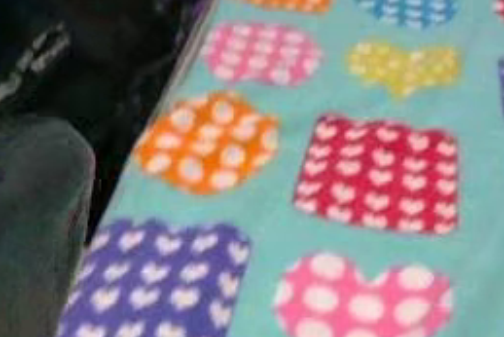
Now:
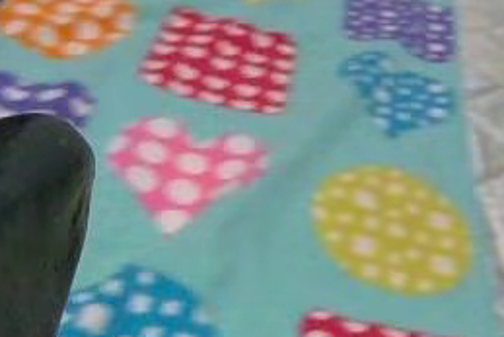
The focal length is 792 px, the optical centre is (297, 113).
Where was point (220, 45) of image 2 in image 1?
[375, 155]
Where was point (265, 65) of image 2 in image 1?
[427, 172]
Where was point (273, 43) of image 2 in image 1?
[430, 144]
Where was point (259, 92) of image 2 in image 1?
[426, 207]
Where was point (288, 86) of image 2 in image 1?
[457, 196]
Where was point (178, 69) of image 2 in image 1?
[333, 190]
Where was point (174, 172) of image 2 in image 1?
[348, 322]
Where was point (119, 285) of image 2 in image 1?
out of view
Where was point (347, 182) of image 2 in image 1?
out of view
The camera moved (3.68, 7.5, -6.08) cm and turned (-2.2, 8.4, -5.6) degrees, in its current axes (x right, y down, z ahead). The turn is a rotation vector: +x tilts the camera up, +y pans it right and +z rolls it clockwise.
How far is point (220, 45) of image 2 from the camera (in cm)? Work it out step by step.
Match in image 1: (375, 155)
Lens distortion: small
Without the rotation = (375, 155) rotated by (2.2, -8.4, 5.6) degrees = (256, 126)
Parallax in y = 126 - 45 = 81 px
Pixels from centre = 126 - 113 = 13 px
Depth = (focal length × move down - pixels from centre × move ahead) / parallax = (792 × 7.5 - 13 × (-6.08)) / 81 = (5940 - (-79.04)) / 81 = 6019.04 / 81 = 74.3 cm
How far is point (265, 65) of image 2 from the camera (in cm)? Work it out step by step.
Match in image 1: (427, 172)
Lens distortion: small
Without the rotation = (427, 172) rotated by (2.2, -8.4, 5.6) degrees = (305, 148)
Parallax in y = 148 - 65 = 83 px
Pixels from centre = 148 - 113 = 35 px
Depth = (focal length × move down - pixels from centre × move ahead) / parallax = (792 × 7.5 - 35 × (-6.08)) / 83 = (5940 - (-212.8)) / 83 = 6152.8 / 83 = 74.1 cm
